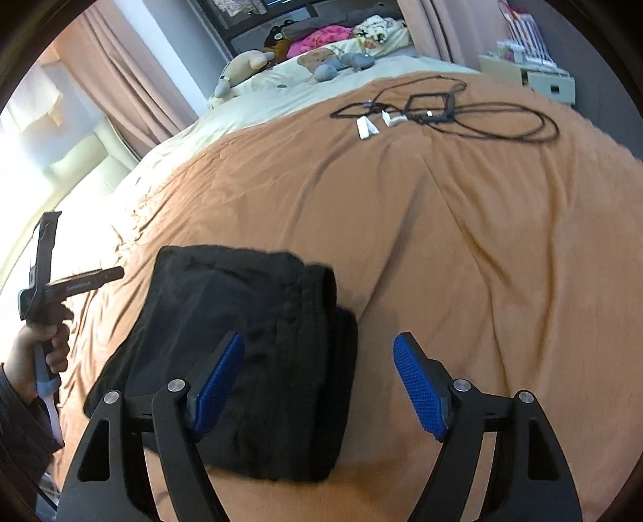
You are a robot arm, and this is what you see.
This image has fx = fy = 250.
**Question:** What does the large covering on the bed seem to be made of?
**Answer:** It seems to be made of soft woven fabric.

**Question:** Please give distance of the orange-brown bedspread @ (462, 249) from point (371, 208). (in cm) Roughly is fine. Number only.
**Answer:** 10

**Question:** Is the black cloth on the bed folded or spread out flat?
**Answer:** It is folded into a rough, layered bundle.

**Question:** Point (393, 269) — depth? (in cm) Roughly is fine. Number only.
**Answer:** 20

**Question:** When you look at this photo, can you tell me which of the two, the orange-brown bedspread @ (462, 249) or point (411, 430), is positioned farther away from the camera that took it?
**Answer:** orange-brown bedspread @ (462, 249)

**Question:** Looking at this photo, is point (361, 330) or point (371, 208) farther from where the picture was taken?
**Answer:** point (371, 208)

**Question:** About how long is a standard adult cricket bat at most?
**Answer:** A cricket bat may be at most about 96.5 centimetres long.

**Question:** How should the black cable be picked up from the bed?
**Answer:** Gather its loops together and lift them gently, without yanking on the ends.

